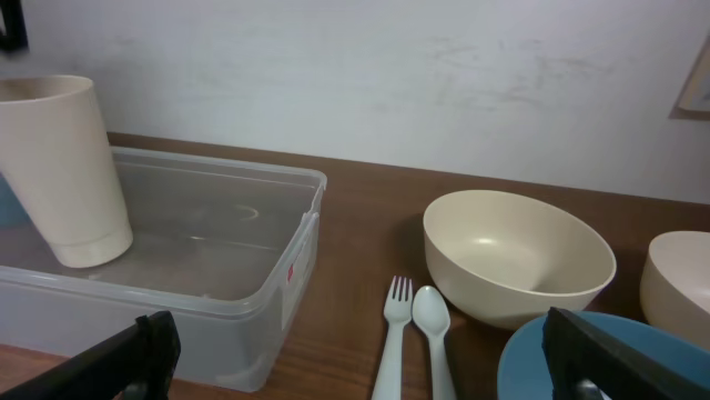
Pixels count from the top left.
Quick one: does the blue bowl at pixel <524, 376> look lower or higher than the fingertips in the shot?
In the shot, the blue bowl at pixel <524, 376> appears lower than the fingertips.
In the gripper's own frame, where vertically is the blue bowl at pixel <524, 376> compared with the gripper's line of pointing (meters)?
Move 0.125 meters down.
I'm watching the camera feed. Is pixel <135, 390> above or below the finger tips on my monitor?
In the picture, pixel <135, 390> is below the finger tips.
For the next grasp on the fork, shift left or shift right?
My answer: right.
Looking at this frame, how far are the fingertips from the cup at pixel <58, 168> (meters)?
0.333 meters in a straight line.
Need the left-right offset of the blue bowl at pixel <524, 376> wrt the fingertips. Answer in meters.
0.109 meters to the right to line up with the blue bowl at pixel <524, 376>.
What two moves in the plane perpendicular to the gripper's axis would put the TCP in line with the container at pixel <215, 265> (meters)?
To center the container at pixel <215, 265> on the tool axis, the gripper moves 0.144 meters to the left and 0.148 meters down.
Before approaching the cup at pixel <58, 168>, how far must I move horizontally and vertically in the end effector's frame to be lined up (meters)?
In the end effector's frame, pointing the fingers straight at the cup at pixel <58, 168> calls for a shift of 0.253 meters to the left and 0.032 meters down.
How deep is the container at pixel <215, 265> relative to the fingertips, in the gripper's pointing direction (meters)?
0.240 meters or so.
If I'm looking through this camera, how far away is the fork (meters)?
It's 0.329 meters away.
